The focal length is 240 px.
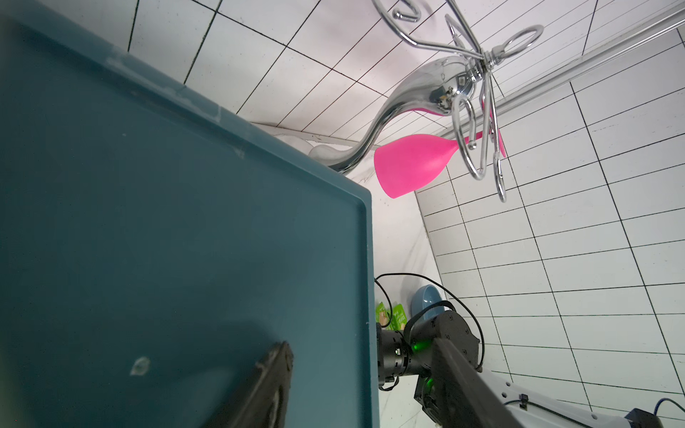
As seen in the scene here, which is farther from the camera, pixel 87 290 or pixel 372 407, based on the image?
pixel 372 407

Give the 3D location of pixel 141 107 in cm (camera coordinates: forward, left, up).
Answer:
(8.5, 7.5, 3.6)

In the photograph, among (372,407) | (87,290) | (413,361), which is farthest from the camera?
(413,361)

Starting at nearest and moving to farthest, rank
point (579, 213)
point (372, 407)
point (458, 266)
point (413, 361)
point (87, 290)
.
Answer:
point (87, 290)
point (372, 407)
point (413, 361)
point (579, 213)
point (458, 266)

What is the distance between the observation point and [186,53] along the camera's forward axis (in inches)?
10.09

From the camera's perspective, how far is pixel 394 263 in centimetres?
59.8

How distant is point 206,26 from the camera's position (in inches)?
9.34

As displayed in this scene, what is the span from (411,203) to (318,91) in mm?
470

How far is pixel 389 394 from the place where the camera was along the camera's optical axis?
0.458m

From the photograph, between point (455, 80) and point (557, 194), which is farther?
point (557, 194)

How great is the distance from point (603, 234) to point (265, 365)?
77.7 cm

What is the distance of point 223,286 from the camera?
0.298ft

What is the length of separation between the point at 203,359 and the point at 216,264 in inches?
1.17

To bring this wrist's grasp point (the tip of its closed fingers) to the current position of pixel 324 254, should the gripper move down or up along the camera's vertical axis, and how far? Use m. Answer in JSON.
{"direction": "up", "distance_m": 0.030}

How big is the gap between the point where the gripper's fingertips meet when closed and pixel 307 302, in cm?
3.1

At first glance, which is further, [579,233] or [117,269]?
[579,233]

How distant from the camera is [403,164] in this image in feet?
1.191

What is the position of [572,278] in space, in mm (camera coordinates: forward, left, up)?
(595, -548, -148)

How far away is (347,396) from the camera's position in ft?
0.387

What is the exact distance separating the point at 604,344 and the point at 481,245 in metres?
0.332

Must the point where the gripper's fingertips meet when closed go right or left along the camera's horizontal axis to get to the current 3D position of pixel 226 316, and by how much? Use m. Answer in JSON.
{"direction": "left", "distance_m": 0.047}

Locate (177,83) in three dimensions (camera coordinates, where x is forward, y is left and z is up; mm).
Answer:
(91, 67, 47)

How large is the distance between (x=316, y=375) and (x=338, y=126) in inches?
18.83

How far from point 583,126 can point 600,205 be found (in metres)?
0.176

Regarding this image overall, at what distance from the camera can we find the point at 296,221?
12.0cm

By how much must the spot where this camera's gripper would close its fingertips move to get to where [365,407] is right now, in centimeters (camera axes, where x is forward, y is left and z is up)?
(2.8, -0.7, -4.2)

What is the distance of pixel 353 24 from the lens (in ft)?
0.956
